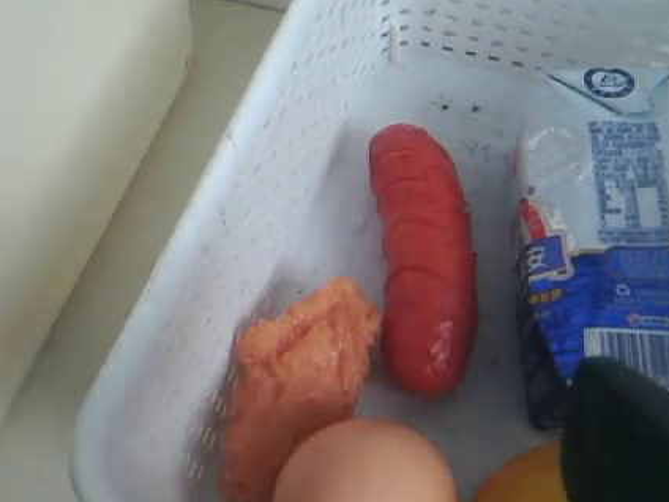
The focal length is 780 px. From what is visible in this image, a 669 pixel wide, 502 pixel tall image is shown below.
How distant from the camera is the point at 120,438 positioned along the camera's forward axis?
162 mm

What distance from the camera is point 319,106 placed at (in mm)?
243

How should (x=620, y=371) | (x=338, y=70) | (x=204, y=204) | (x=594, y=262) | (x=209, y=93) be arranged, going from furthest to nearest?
1. (x=209, y=93)
2. (x=338, y=70)
3. (x=594, y=262)
4. (x=204, y=204)
5. (x=620, y=371)

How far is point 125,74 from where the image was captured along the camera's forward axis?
0.237 m

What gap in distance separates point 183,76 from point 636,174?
165 millimetres

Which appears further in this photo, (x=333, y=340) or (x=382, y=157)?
(x=382, y=157)

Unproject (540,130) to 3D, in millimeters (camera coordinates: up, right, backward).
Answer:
(37, 62, -238)

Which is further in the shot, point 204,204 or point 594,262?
point 594,262

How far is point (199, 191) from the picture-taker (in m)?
0.176

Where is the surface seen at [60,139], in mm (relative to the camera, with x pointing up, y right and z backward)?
(31, -75, -208)

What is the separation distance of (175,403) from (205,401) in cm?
2.6

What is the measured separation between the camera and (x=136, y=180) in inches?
11.05

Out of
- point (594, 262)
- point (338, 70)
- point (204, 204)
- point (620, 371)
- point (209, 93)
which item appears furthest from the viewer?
point (209, 93)

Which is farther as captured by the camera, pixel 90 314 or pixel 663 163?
pixel 90 314

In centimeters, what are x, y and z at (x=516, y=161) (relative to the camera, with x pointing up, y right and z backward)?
(2.8, 5.7, -24.7)

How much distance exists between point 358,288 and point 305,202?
0.112 ft

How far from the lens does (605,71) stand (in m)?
0.240

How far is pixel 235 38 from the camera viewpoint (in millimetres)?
312

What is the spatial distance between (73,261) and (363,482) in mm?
118

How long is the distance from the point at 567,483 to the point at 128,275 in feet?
0.581

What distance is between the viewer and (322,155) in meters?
0.266

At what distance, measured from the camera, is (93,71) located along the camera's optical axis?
0.706ft

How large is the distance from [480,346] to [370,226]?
0.054 meters
